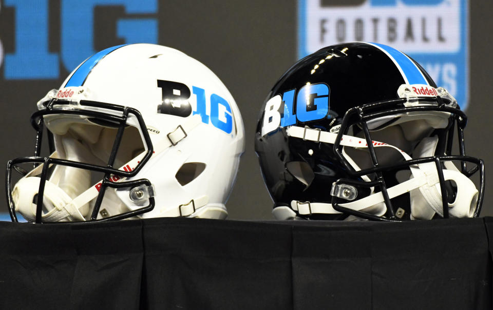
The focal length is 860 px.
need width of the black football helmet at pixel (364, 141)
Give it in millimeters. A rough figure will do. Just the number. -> 242
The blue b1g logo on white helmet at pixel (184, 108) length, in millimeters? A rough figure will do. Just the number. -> 114
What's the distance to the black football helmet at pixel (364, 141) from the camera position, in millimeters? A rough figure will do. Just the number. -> 1145
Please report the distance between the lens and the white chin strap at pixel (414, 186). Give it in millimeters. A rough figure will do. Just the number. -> 1113
